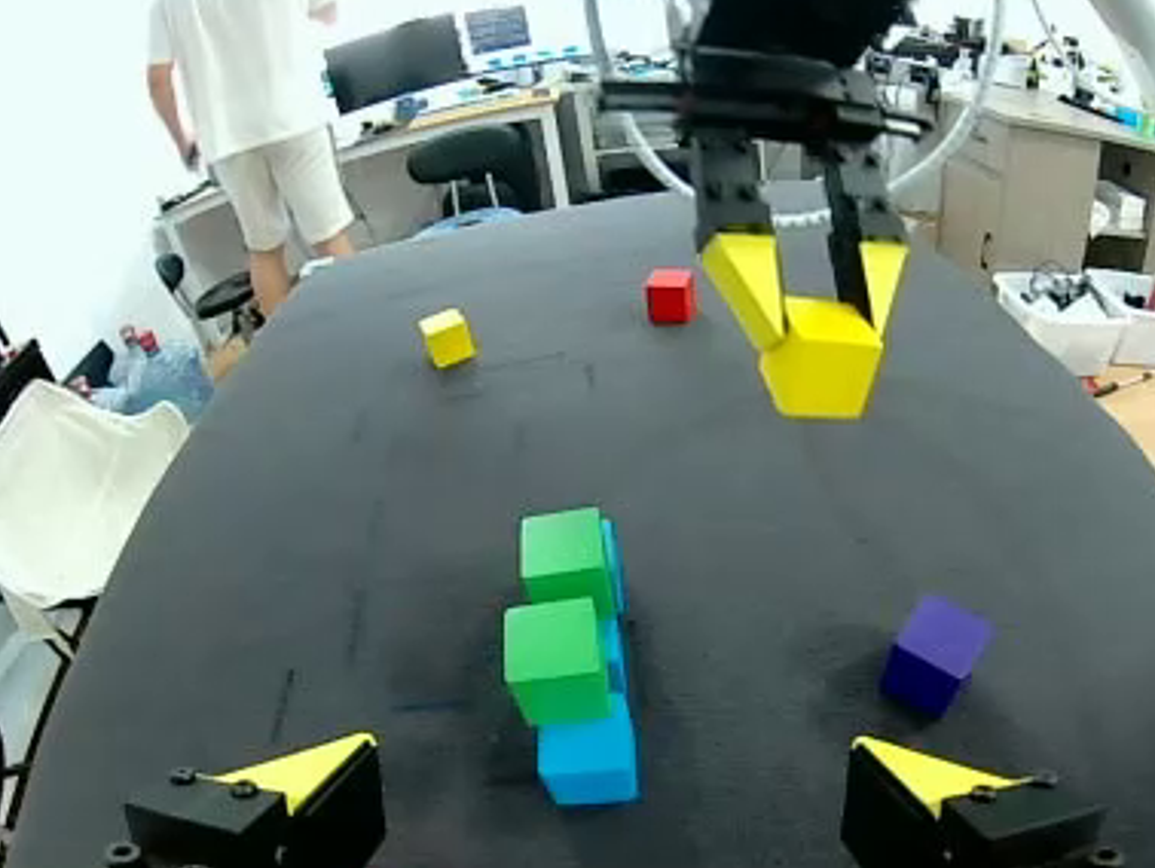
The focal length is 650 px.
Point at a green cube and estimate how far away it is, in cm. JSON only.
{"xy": [557, 664], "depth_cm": 19.7}
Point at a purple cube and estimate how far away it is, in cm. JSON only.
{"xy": [942, 637], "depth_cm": 21.5}
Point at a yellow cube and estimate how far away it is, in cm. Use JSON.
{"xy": [447, 337], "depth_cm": 45.3}
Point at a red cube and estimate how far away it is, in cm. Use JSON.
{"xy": [673, 285], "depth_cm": 44.6}
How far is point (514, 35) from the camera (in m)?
2.213
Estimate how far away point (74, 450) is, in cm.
104.7
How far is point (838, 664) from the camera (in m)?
0.247
